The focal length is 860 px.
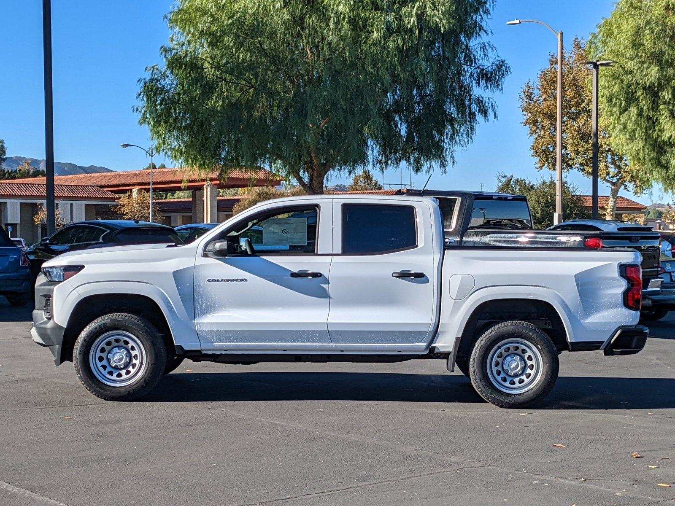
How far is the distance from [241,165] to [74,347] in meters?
21.4

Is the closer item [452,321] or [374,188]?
[452,321]

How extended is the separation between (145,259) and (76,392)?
1.68 meters

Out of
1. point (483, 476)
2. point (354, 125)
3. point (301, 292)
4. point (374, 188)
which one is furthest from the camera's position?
point (374, 188)

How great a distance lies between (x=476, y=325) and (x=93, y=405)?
12.1 feet

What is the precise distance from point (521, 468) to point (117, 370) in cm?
407

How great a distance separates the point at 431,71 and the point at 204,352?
2123 centimetres

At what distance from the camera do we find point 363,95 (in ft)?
88.9

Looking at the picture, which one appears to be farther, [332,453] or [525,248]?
[525,248]

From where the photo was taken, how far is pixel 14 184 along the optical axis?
6556 centimetres

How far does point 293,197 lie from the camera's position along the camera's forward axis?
834 cm

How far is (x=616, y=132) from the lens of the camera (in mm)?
34094

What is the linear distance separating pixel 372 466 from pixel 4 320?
11.6 m

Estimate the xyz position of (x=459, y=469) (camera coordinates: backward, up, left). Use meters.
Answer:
(-5.88, -1.49, -0.84)

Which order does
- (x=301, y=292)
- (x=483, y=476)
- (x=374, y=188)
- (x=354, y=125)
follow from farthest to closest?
(x=374, y=188) > (x=354, y=125) > (x=301, y=292) > (x=483, y=476)

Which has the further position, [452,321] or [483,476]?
[452,321]

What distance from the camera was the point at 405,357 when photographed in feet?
26.5

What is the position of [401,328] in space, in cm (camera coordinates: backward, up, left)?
(-791, -70, -59)

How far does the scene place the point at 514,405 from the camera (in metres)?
8.02

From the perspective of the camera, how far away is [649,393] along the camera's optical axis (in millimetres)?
8875

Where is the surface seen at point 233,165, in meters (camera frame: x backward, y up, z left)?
(-29.23, 2.98, 3.53)

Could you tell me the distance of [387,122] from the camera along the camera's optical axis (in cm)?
2927

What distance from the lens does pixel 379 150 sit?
30047mm
